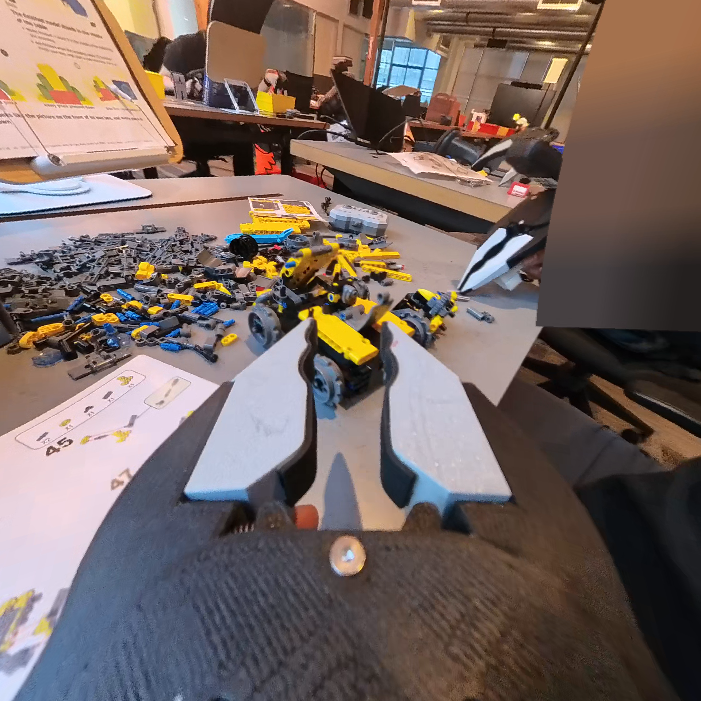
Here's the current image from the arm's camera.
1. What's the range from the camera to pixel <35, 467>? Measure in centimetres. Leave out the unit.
15.8
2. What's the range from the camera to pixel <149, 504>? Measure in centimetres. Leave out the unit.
6.1
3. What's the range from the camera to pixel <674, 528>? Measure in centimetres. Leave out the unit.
18.4
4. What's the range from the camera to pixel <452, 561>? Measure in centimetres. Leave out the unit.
4.9
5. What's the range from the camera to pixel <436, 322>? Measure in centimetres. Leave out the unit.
28.8
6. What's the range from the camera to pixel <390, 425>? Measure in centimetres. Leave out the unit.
7.9
